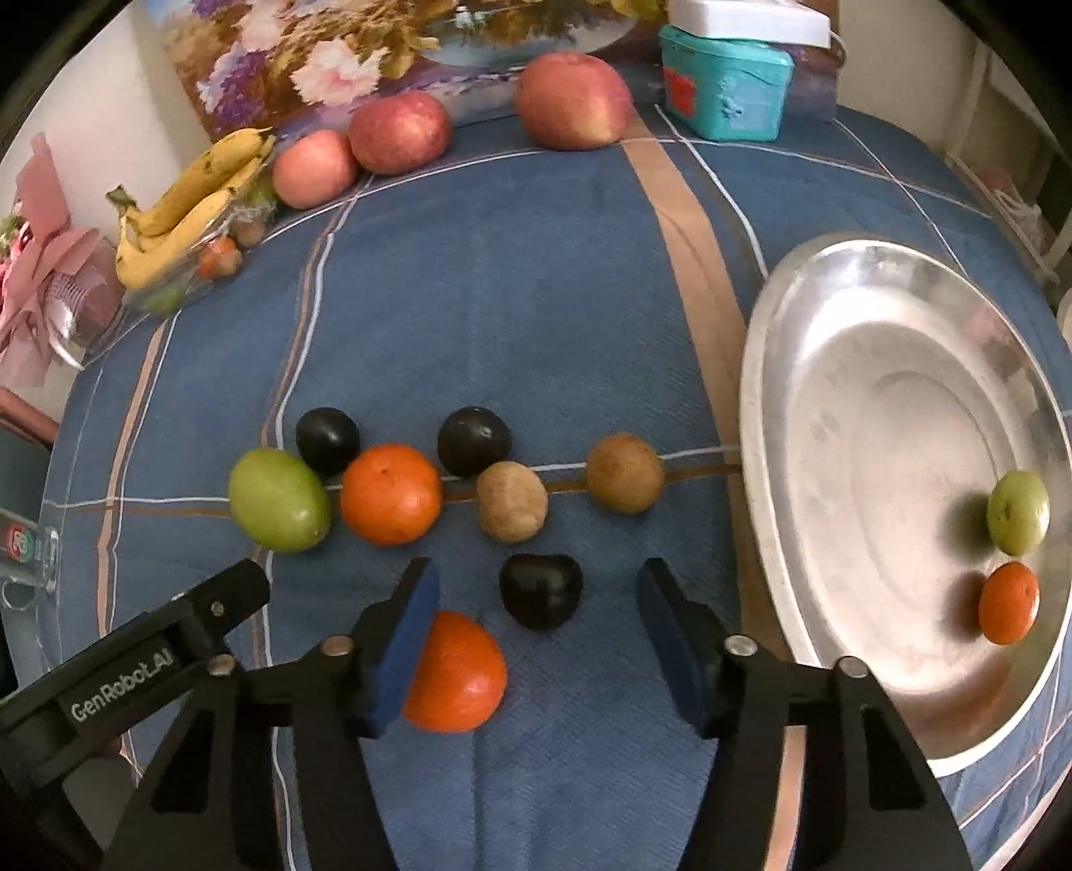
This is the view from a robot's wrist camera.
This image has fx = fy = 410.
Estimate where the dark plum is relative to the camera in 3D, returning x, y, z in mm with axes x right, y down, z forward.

(2, 38, 115)

